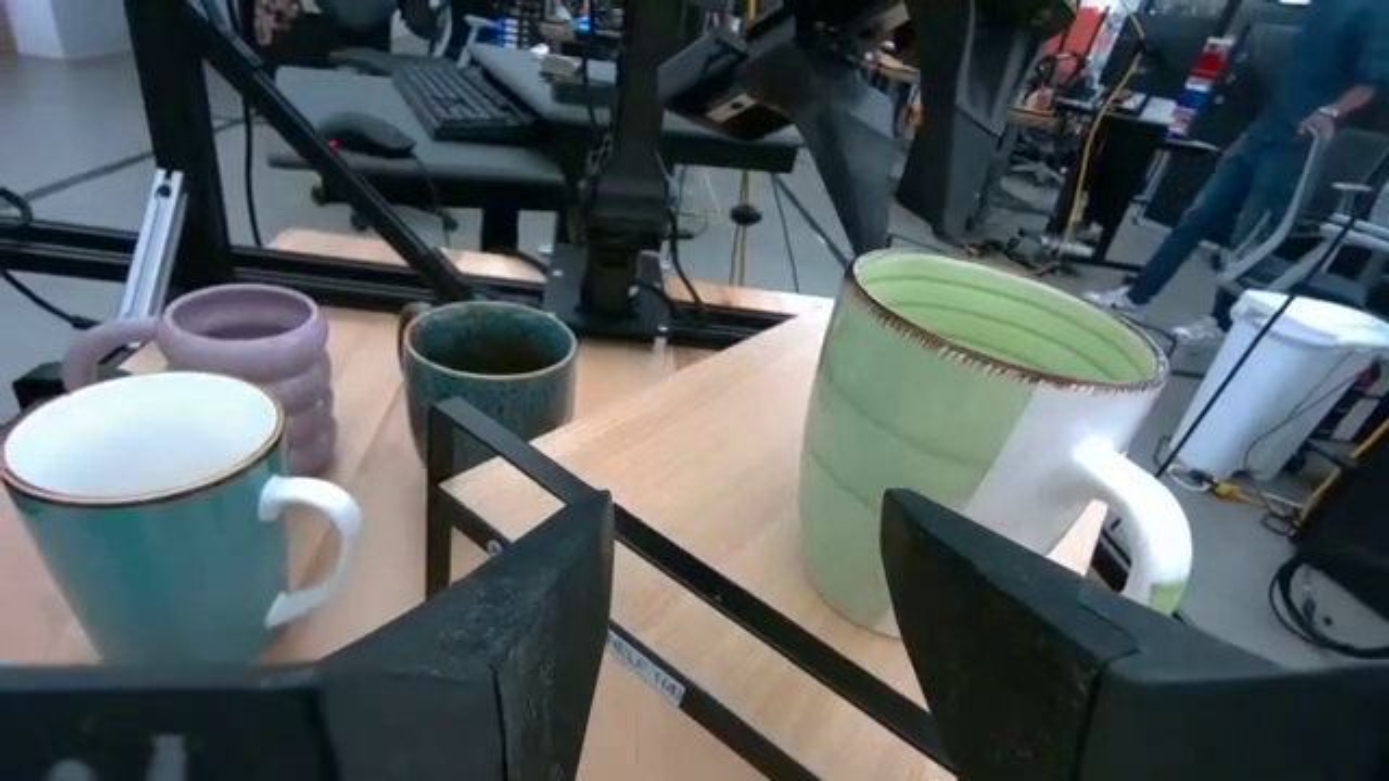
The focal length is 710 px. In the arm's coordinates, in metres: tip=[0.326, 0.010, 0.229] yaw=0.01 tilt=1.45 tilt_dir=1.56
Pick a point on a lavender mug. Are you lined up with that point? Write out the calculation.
Lavender mug: at (276, 337)
Spot straight below the gripper: below the picture
Error right in the picture ≈ -0.225 m
Error up in the picture ≈ 0.280 m
Picture right, in the arm's axes = (cos(yaw), sin(yaw)) = (cos(0.01), sin(0.01)) = (1.000, 0.010)
Picture up, in the arm's axes = (-sin(yaw), cos(yaw)) = (-0.010, 1.000)
Move = error right × picture right + error up × picture up = -0.225 × (1.000, 0.010) + 0.280 × (-0.010, 1.000) = (-0.228, 0.278) m
Goal = tip + move = (0.326, 0.010) + (-0.228, 0.278) = (0.098, 0.288) m
Distance to move = √((-0.228)² + 0.278²) = 0.360 m
Lined up (within 0.02 m)? 0.360 ≥ 0.02, so no
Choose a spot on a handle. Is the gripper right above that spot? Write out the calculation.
Handle: at (287, 491)
Spot straight below the gripper: below the picture
Error right in the picture ≈ -0.160 m
Error up in the picture ≈ 0.159 m
Picture right, in the arm's axes = (cos(yaw), sin(yaw)) = (cos(0.01), sin(0.01)) = (1.000, 0.010)
Picture up, in the arm's axes = (-sin(yaw), cos(yaw)) = (-0.010, 1.000)
Move = error right × picture right + error up × picture up = -0.160 × (1.000, 0.010) + 0.159 × (-0.010, 1.000) = (-0.162, 0.157) m
Goal = tip + move = (0.326, 0.010) + (-0.162, 0.157) = (0.164, 0.167) m
Distance to move = √((-0.162)² + 0.157²) = 0.226 m
Lined up (within 0.02 m)? 0.226 ≥ 0.02, so no
